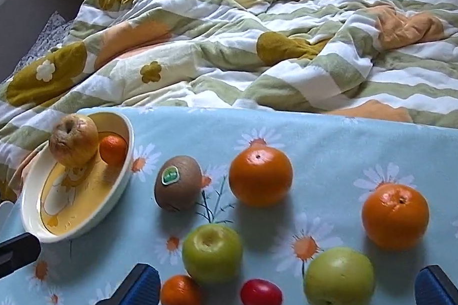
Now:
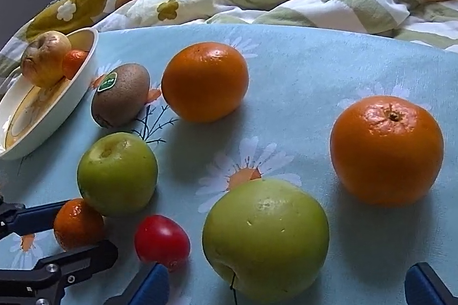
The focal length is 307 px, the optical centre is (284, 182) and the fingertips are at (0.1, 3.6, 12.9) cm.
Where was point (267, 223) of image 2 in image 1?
[353, 274]
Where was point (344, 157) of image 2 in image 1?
[374, 227]
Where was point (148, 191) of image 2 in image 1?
[241, 263]
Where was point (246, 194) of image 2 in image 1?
[334, 260]
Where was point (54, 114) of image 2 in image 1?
[111, 200]
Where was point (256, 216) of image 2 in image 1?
[345, 272]
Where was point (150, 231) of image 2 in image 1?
[254, 291]
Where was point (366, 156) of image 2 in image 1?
[388, 225]
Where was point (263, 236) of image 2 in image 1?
[350, 281]
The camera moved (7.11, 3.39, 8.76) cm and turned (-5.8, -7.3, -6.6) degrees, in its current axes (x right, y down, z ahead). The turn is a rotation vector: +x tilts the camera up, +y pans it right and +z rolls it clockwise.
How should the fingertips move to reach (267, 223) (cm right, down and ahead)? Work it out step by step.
In image 1: (353, 274)
Lens distortion: small
With the camera's turn undone = (353, 274) rotated by (5.8, 7.3, 6.6) degrees = (383, 253)
Shift in x = 383 - 267 = 116 px
Pixels from centre = 383 - 284 = 99 px
Depth = (focal length × move right - pixels from centre × move ahead) / shift = (307 × 7.11 - 99 × 8.76) / 116 = (2182.77 - 867.24) / 116 = 1315.53 / 116 = 11.3 cm
Right of the camera = (x - centre x) × depth / focal length = (267 - 284) × 11.3 / 307 = -0.6 cm
Down from the camera = (y - centre y) × depth / focal length = (223 - 182) × 11.3 / 307 = 1.5 cm
Offset = (right, down, depth) - fingertips = (-0.6, 1.5, 11.3) - (0.1, 3.6, 12.9) = (-0.7, -2.1, -1.6) cm
Between the fingers? no
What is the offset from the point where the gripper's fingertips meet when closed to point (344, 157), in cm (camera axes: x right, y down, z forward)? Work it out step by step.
In image 1: (374, 227)
Lens distortion: small
With the camera's turn undone = (374, 227) rotated by (5.8, 7.3, 6.6) degrees = (413, 210)
Shift in x = 413 - 344 = 69 px
Pixels from centre = 413 - 284 = 129 px
Depth = (focal length × move right - pixels from centre × move ahead) / shift = (307 × 7.11 - 129 × 8.76) / 69 = (2182.77 - 1130.04) / 69 = 1052.73 / 69 = 15.3 cm
Right of the camera = (x - centre x) × depth / focal length = (344 - 284) × 15.3 / 307 = 3.0 cm
Down from the camera = (y - centre y) × depth / focal length = (157 - 182) × 15.3 / 307 = -1.2 cm
Offset = (right, down, depth) - fingertips = (3.0, -1.2, 15.3) - (0.1, 3.6, 12.9) = (2.9, -4.8, 2.4) cm
Between the fingers? no
